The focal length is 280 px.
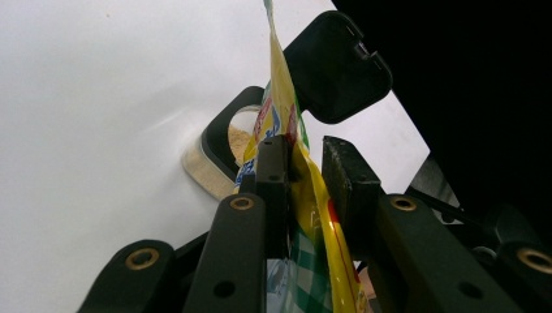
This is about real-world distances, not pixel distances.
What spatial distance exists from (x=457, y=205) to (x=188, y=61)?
5.575 ft

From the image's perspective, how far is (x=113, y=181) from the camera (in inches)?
9.21

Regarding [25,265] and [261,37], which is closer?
[25,265]

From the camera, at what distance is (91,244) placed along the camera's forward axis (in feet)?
0.710

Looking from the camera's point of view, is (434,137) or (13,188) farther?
(434,137)

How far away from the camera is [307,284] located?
0.278ft

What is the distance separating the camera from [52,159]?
8.51 inches

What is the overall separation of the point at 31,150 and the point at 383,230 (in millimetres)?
255

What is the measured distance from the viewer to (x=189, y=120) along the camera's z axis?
11.00 inches

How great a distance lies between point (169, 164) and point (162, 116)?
4.7 centimetres

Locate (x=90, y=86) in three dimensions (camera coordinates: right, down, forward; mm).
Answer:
(-160, -60, 241)

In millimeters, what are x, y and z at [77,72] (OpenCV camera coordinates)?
(-169, -72, 239)

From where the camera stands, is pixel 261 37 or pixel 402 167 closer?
pixel 261 37

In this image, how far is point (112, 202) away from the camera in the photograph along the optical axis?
23.0cm

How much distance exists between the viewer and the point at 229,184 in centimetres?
26.6

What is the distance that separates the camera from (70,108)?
23.0cm

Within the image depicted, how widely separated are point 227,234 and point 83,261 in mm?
210

